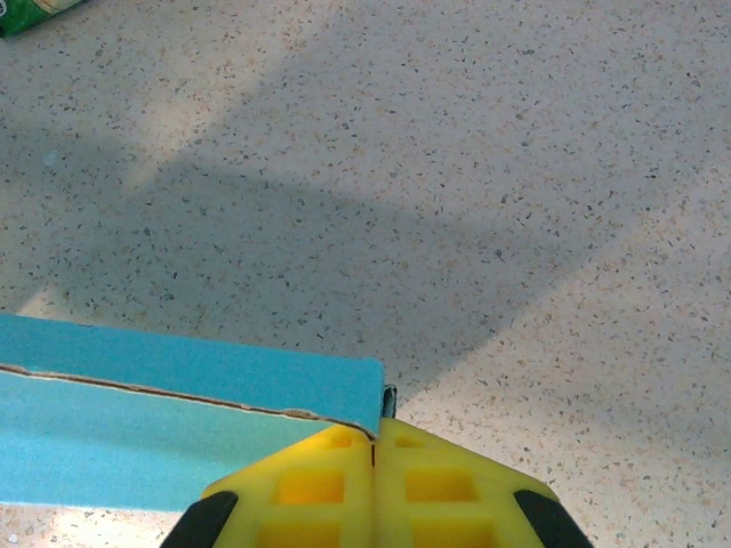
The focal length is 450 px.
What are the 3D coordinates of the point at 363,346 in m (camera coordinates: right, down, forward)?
(-0.002, 0.035, 0.229)

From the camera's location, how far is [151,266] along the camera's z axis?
0.774 feet

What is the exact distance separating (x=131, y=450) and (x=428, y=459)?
0.089 m

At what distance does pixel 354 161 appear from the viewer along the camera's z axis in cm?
25.0

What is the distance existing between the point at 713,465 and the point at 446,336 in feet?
0.477

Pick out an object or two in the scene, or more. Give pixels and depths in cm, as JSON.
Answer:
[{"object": "box", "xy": [160, 422], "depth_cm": 11.1}]

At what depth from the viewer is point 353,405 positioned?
9.0 centimetres

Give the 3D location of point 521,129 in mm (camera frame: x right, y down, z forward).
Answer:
(89, -86, 256)

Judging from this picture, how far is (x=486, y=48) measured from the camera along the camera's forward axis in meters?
0.267

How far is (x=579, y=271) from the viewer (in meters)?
0.239

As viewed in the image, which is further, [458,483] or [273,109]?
[273,109]

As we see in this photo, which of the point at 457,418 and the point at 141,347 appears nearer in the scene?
the point at 141,347

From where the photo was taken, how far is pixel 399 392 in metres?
0.224

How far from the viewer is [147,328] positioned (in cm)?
22.9

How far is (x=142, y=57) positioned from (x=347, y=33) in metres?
0.123

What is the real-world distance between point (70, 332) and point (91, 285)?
13.9 cm

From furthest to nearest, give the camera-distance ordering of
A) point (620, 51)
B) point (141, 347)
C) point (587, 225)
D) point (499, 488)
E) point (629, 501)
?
1. point (620, 51)
2. point (587, 225)
3. point (629, 501)
4. point (141, 347)
5. point (499, 488)

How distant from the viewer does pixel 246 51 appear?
264 millimetres
